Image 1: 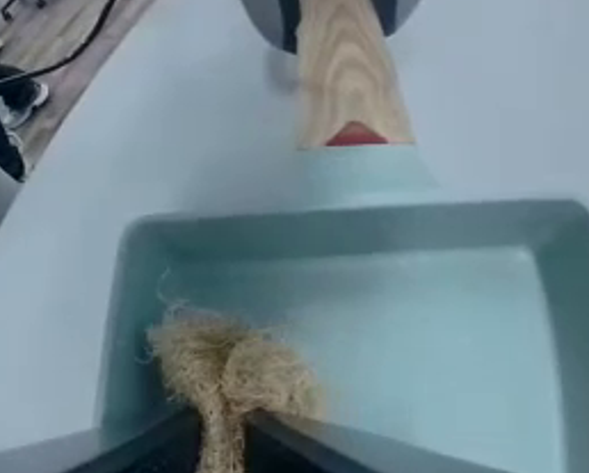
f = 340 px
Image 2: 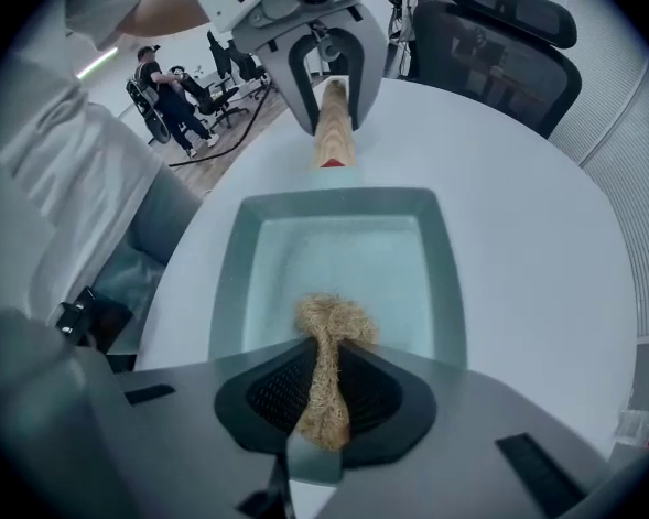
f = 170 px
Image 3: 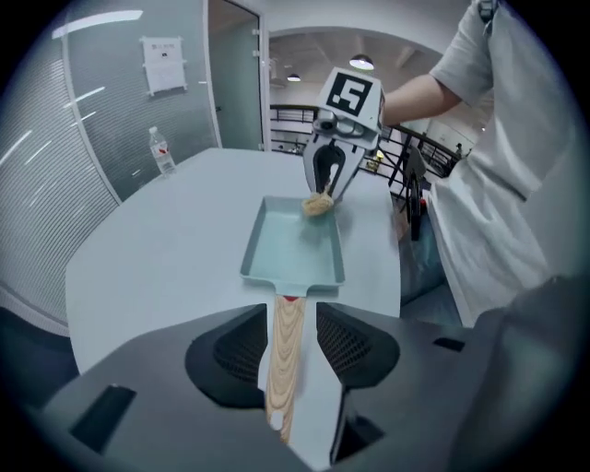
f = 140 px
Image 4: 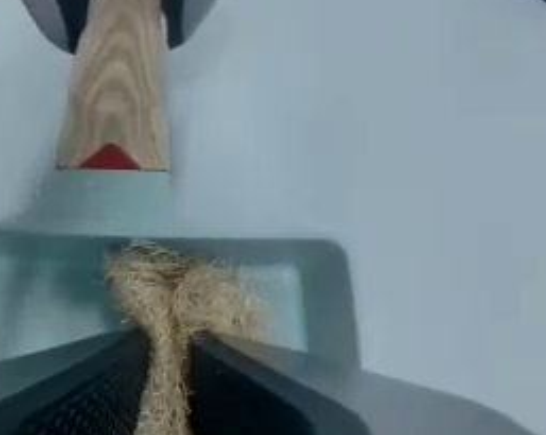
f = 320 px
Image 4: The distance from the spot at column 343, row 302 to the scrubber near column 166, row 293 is 2.5 inches.
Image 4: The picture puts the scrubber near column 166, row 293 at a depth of 4.3 inches.
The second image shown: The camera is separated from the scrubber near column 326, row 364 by 3.8 inches.
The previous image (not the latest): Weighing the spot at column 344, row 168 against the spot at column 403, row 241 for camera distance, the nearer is the spot at column 344, row 168.
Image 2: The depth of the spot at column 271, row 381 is 2.4 inches.
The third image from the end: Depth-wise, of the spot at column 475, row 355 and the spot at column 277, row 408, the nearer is the spot at column 277, row 408.
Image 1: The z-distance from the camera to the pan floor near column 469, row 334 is 4.8 inches.
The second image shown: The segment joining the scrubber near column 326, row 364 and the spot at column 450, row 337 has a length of 3.4 inches.
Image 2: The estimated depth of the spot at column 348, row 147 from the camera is 4.8 inches.
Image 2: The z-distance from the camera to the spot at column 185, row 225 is 11.6 inches.
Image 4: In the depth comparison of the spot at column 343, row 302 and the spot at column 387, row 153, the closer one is the spot at column 343, row 302.
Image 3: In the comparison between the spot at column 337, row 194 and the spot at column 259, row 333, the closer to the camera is the spot at column 259, row 333.
